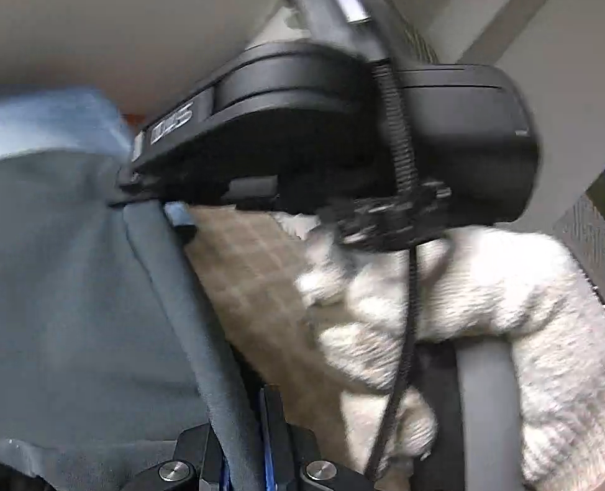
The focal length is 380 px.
The range from the camera to pixel column 217, row 463 is 72 millimeters.
Between pixel column 267, row 332 and pixel column 101, row 413, the one that lies farther from the camera is pixel column 267, row 332.
The estimated depth of pixel column 477, row 483 from the camera is 91 millimeters.
